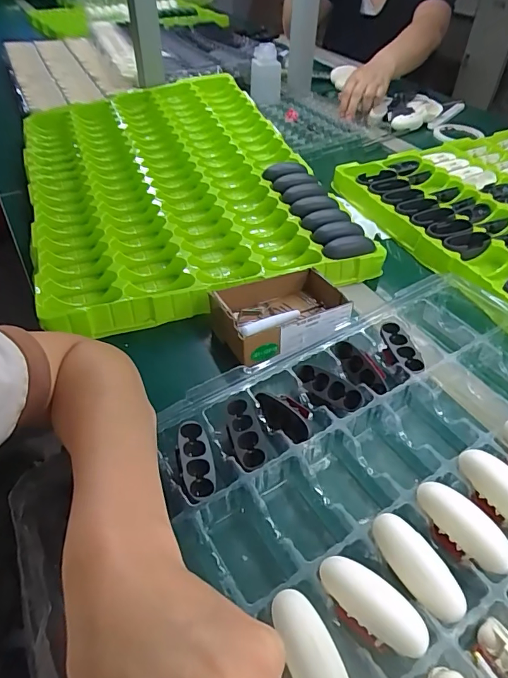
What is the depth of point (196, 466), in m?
0.321
